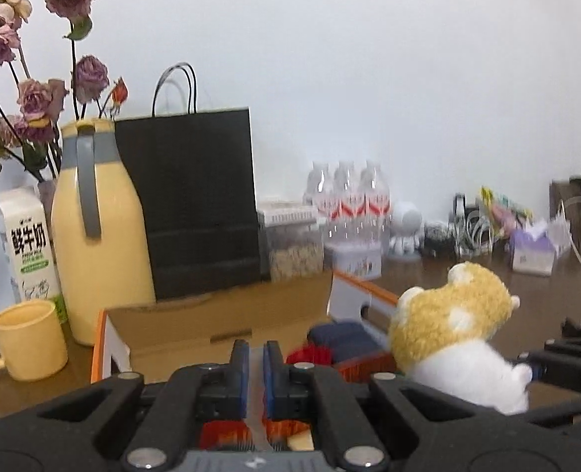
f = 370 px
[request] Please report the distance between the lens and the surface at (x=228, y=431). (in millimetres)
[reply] 246 millimetres or so.
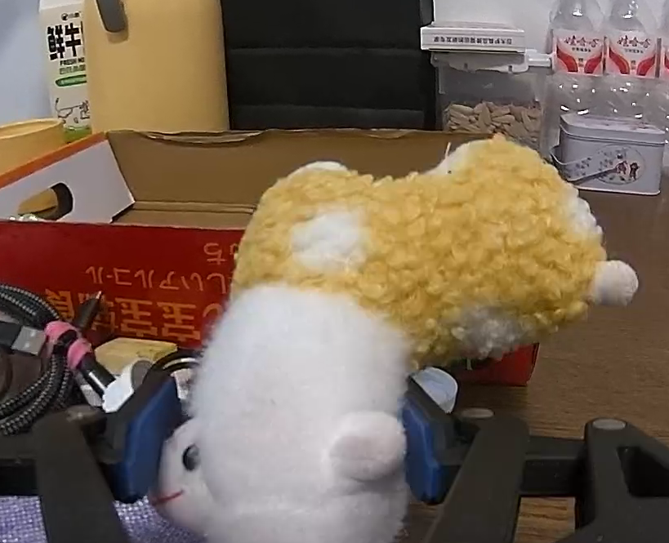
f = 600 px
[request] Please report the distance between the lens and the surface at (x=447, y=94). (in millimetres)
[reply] 570 millimetres or so.
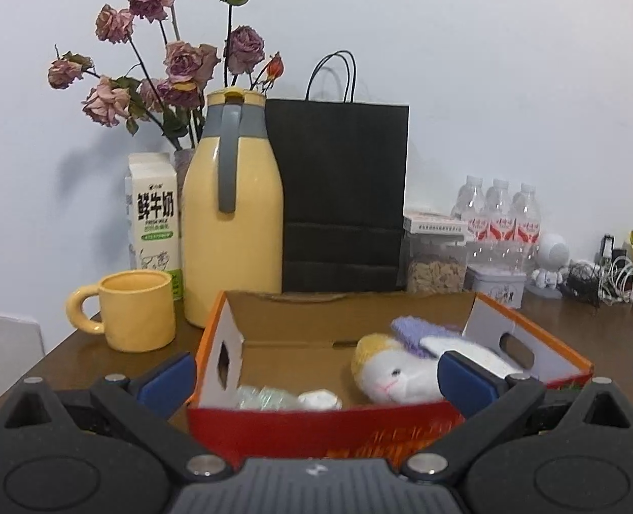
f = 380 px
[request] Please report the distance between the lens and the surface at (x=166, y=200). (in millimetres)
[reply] 537 millimetres or so.
